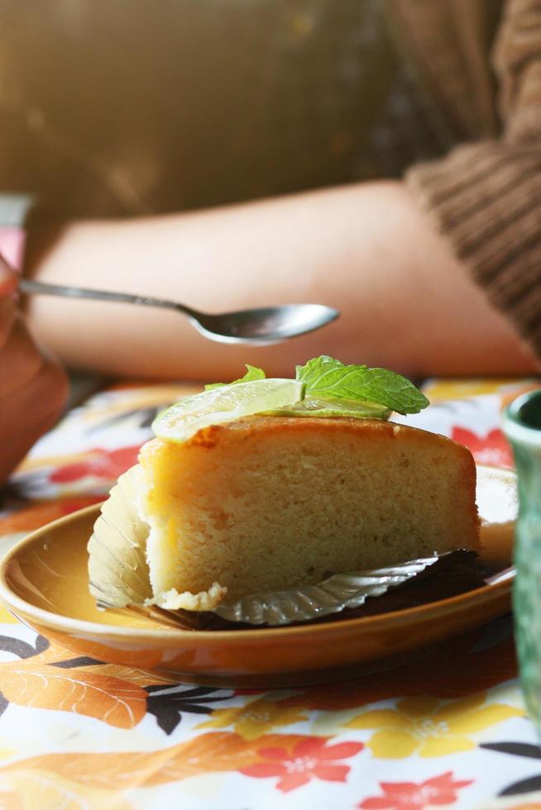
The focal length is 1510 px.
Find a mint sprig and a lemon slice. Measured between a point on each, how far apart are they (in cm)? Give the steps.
Mint sprig: pixel (347, 389), depth ≈ 39.8 cm
Lemon slice: pixel (225, 406), depth ≈ 38.7 cm
Offset across the image ≈ 3.2 cm
Depth offset = 39.8 - 38.7 = 1.1 cm
Total distance = sqrt(offset across the image^2 + depth offset^2) = sqrt(3.2^2 + 1.1^2) = 3.4 cm
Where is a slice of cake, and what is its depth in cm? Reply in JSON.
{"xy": [298, 502], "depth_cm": 38.0}
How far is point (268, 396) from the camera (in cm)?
38.8
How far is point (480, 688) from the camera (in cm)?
34.8
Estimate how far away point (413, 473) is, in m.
0.385
